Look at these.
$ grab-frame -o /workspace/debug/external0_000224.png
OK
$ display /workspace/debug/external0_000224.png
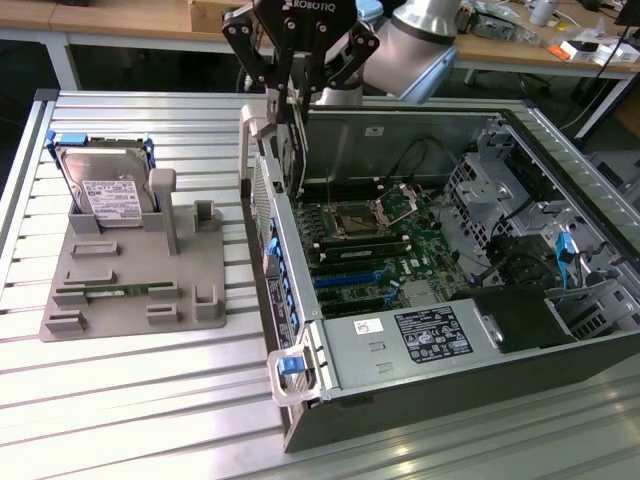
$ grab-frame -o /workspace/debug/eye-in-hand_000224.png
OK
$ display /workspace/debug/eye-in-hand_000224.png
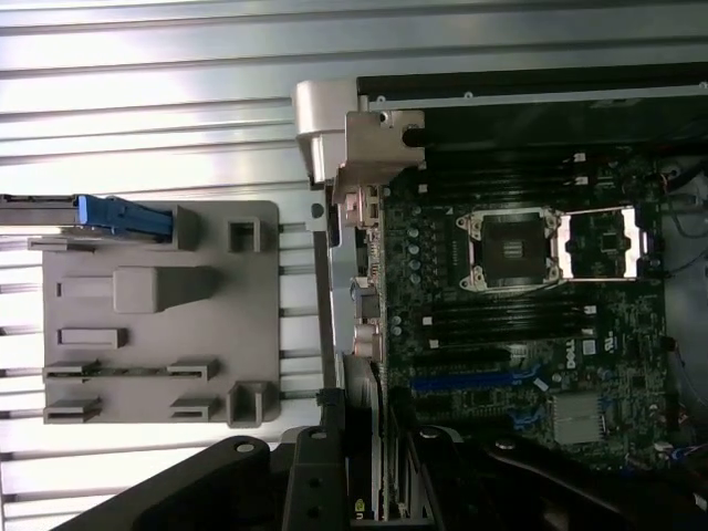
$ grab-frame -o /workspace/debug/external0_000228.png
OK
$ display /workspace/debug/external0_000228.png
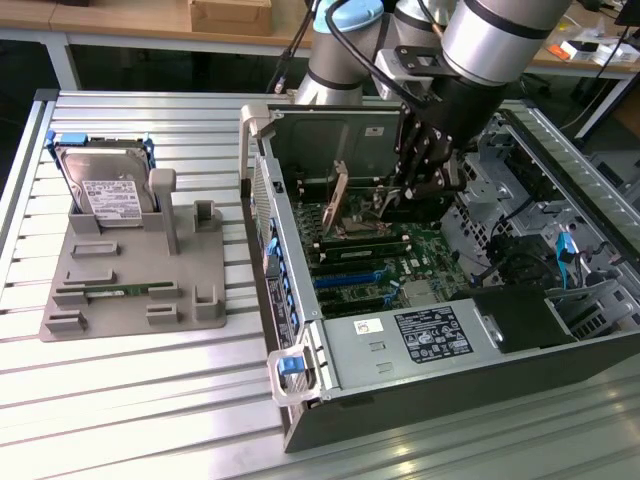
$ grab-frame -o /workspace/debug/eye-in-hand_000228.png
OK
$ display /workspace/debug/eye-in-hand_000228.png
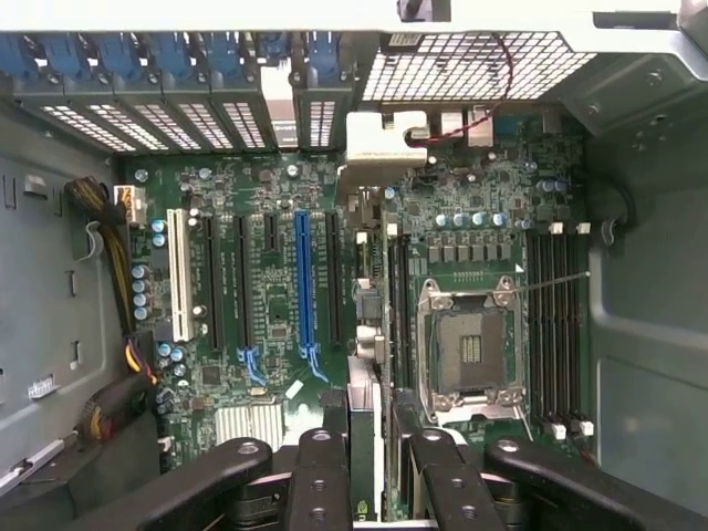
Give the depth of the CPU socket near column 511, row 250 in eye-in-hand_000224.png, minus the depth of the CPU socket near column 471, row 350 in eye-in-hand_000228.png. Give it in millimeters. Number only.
85
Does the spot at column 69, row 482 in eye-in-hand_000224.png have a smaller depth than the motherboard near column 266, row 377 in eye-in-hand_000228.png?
no
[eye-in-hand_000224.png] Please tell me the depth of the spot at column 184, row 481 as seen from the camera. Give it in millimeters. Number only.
85
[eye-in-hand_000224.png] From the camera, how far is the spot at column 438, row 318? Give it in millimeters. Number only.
391
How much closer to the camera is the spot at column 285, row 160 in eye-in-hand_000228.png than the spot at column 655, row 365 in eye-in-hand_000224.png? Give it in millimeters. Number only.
106
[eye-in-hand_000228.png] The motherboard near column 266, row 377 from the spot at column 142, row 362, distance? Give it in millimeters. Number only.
80
